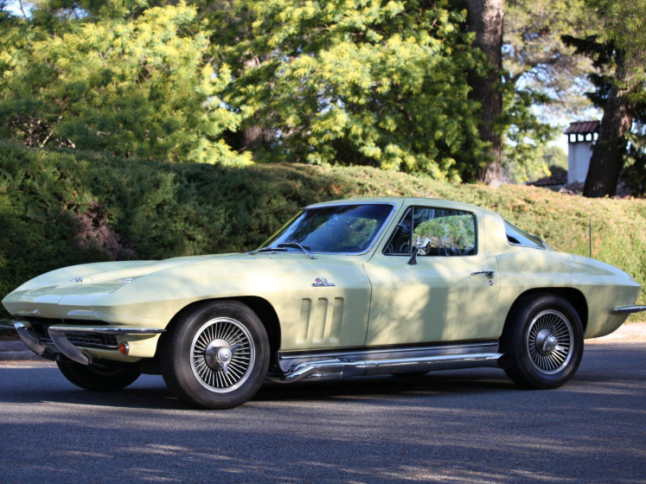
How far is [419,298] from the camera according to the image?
7.48 meters

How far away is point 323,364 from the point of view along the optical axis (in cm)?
684

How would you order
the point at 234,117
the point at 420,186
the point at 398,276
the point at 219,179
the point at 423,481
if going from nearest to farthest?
the point at 423,481
the point at 398,276
the point at 219,179
the point at 420,186
the point at 234,117

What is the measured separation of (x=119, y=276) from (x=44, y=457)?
2.12 m

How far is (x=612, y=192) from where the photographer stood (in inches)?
980

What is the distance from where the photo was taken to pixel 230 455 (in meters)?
4.98

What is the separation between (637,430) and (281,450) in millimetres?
2564

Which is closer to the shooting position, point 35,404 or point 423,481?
point 423,481

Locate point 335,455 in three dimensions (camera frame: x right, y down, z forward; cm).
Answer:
(7, 123, 506)

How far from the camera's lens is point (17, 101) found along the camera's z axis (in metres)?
17.6

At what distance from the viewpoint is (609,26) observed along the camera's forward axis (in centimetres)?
2206

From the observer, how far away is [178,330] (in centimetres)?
631

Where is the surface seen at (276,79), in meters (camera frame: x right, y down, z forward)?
(-1.31, -4.56, 24.53)

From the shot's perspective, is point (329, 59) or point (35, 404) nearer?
point (35, 404)

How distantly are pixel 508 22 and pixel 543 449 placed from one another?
33.9 meters

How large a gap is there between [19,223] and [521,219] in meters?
10.1

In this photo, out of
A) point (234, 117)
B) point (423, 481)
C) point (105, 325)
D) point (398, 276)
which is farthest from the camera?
point (234, 117)

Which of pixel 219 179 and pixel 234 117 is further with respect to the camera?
pixel 234 117

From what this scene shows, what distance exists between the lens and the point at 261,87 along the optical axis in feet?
78.7

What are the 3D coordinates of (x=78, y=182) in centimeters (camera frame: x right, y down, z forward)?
(-358, -87, 1276)

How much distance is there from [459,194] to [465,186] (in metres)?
0.65

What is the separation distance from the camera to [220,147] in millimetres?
22161

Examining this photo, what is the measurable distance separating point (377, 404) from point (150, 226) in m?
7.02
